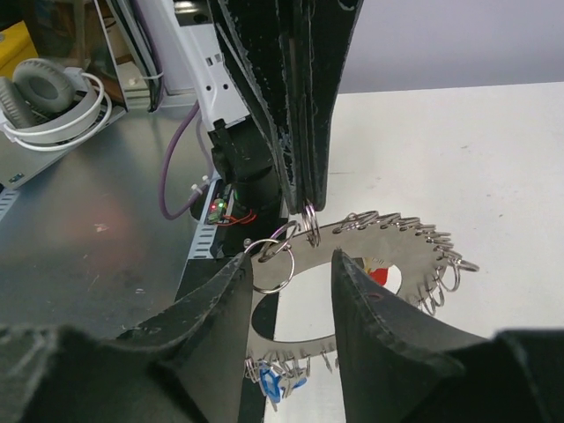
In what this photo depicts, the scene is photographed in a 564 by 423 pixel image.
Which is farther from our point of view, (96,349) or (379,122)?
(379,122)

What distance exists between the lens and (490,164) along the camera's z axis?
20.58 inches

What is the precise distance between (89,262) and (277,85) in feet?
1.612

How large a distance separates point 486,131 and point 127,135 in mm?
615

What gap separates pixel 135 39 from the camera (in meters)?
0.700

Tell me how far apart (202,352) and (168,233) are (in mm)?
487

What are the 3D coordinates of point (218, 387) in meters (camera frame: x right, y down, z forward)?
(-0.014, 0.038, 0.083)

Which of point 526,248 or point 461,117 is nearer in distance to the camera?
point 526,248

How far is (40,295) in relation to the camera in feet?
1.640

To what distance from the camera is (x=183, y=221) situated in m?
0.545

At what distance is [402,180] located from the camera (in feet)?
1.738

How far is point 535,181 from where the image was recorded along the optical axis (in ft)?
1.608

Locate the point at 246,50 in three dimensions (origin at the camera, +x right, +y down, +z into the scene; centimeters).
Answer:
(-1.1, -4.8, 11.4)

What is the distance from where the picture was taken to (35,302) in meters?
0.494

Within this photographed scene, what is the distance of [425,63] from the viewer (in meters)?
0.685

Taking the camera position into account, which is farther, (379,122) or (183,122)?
(183,122)

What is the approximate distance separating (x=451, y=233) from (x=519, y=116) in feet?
0.871
